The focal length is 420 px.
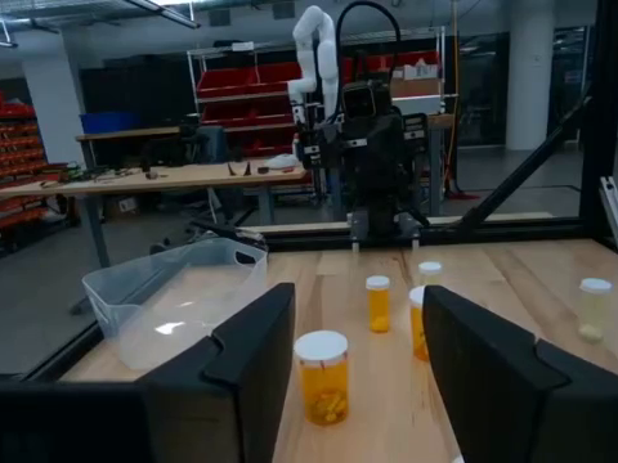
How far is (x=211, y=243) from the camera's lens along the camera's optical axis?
2.128 ft

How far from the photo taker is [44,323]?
2.074 m

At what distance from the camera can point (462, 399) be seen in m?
0.082

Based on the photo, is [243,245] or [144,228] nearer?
[243,245]

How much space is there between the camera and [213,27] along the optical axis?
4.497 m

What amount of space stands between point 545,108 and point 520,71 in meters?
0.512

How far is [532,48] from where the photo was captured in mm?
4524

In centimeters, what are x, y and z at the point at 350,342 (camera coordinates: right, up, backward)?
(4.8, -12.8, -47.5)

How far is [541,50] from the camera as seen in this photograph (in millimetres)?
4516

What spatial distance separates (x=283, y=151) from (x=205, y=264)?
296.6cm

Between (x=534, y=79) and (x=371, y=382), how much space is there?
524.1 centimetres

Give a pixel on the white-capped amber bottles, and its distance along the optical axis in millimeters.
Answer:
(323,377), 342 millimeters

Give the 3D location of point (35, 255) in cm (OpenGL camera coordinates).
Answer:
(-199.4, -17.5, -311.7)

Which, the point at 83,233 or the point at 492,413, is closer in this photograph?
the point at 492,413

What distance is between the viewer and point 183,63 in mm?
3455

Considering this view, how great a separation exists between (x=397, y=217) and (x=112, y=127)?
318.3cm

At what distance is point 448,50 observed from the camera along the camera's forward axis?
14.573ft

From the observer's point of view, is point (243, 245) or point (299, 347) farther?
point (243, 245)
